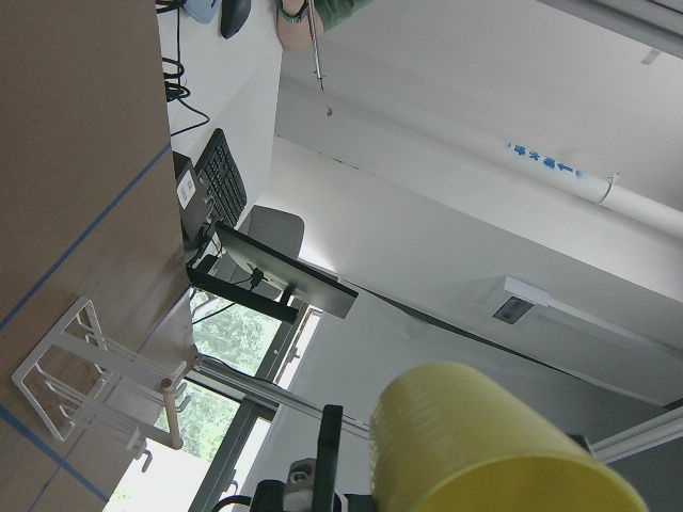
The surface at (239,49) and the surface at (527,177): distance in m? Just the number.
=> 1.83
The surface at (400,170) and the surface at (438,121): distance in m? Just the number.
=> 0.31
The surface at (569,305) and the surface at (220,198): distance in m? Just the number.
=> 1.99
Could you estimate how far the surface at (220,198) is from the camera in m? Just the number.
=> 1.30
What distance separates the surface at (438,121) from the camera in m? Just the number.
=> 2.42
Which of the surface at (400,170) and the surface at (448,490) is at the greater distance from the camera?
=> surface at (400,170)
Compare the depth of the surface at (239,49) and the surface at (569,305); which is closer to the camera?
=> surface at (239,49)
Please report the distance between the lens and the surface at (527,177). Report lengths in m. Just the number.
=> 2.50
